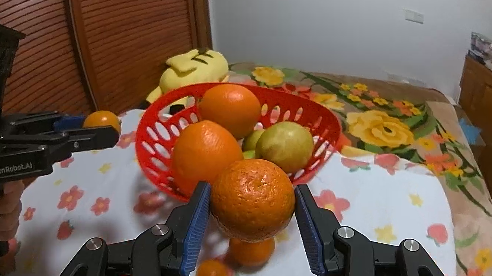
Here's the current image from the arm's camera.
Is the smaller green fruit seen at [248, 140] located up or down from the mandarin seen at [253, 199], as seen in the picture?

Up

Which way, up or down in the image, would the mandarin have to slide to end up at the big green fruit seen at [286, 144]?

Up

The big green fruit seen at [286, 144] is fixed in place. Closer to the camera or farther from it: which way does the mandarin have to go to reach it?

Farther

Based on the image, is the mandarin more than 10 cm across? Write 1 for yes and 0 for no.

0

The smaller green fruit seen at [248, 140] is fixed in place. Closer to the camera or farther from it: which way does the mandarin have to go to reach it?

Farther

